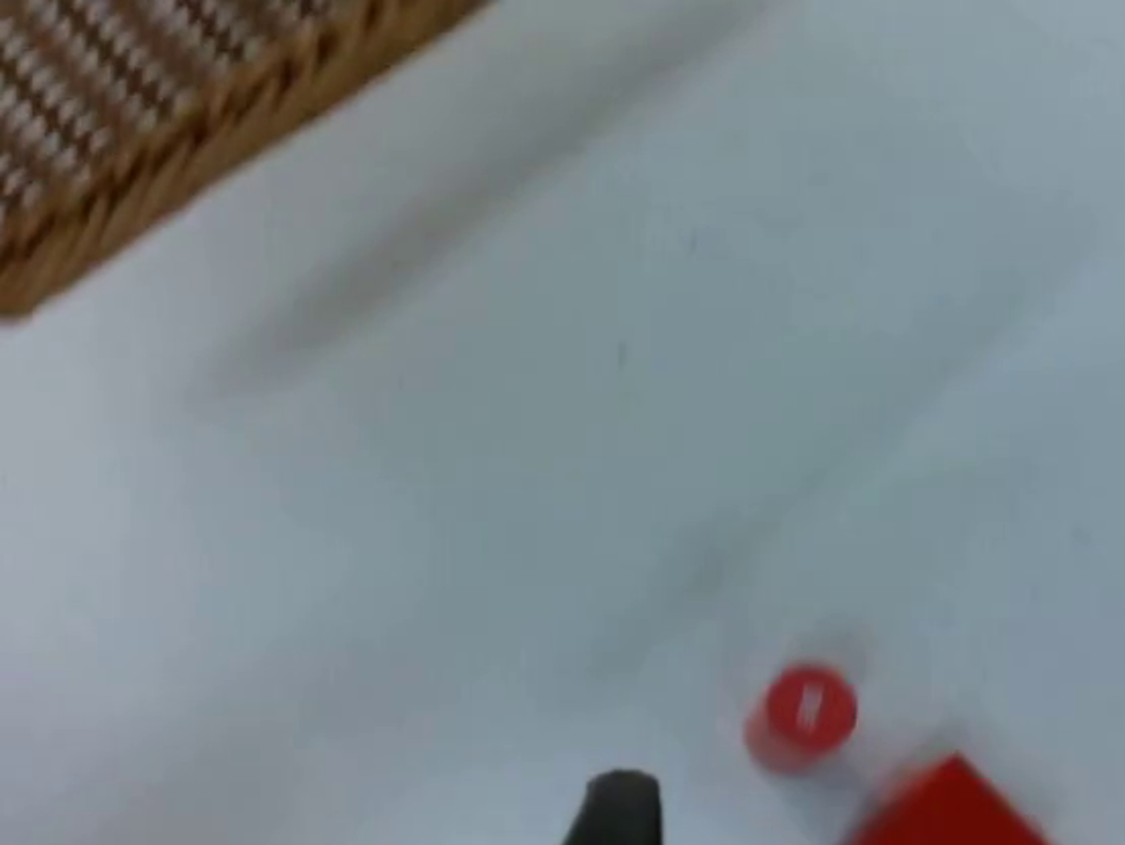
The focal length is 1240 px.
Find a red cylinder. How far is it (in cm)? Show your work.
Pixel: (806, 713)
Edges: (769, 688), (833, 751)
Apparent size = sqrt((833 - 769)^2 + (751 - 688)^2) = 90 px
True size ≈ 2.8 cm
Depth = focal length * true size / apparent size = 1240 * 2.8 / 90 = 38.6 cm
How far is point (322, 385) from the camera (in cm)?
48.1
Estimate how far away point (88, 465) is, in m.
0.468
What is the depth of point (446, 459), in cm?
47.4
